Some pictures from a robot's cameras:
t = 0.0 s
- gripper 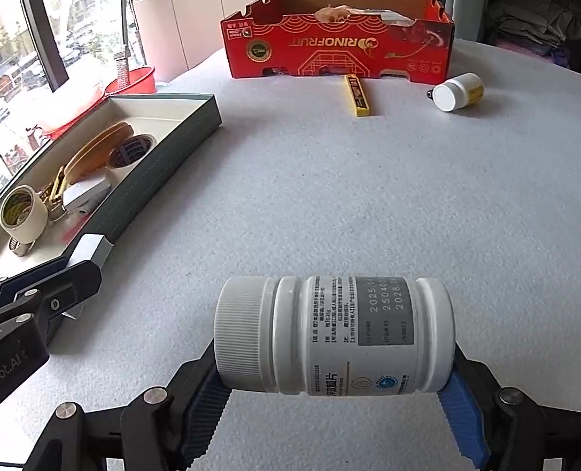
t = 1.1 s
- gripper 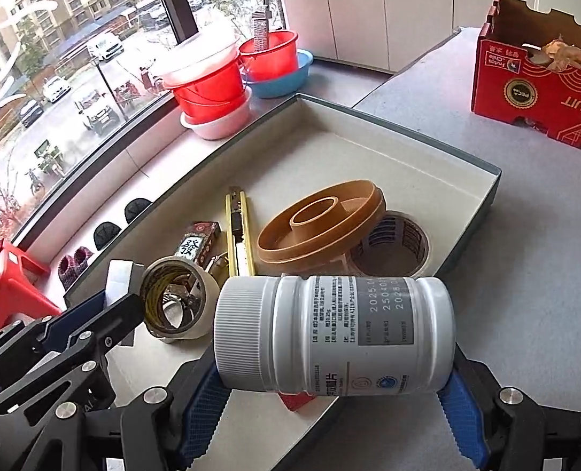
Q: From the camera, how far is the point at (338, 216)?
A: roughly 7.3 in
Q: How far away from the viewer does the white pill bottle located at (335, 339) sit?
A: roughly 3.4 in
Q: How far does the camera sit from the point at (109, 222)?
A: roughly 32.7 in
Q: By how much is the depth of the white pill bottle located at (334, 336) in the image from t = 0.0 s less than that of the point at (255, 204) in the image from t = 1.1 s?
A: 7.0 in
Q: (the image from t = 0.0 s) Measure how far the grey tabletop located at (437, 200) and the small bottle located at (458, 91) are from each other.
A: roughly 5.9 in
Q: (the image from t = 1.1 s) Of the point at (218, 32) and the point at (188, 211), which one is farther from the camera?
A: the point at (218, 32)
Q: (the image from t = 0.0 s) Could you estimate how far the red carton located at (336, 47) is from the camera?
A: roughly 13.8 in
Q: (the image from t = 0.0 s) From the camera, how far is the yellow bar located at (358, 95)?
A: roughly 13.0 in
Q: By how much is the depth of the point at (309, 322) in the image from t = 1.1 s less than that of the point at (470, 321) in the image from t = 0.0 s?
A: 3.1 in
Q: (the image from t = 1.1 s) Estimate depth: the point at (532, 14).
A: roughly 11.7 in
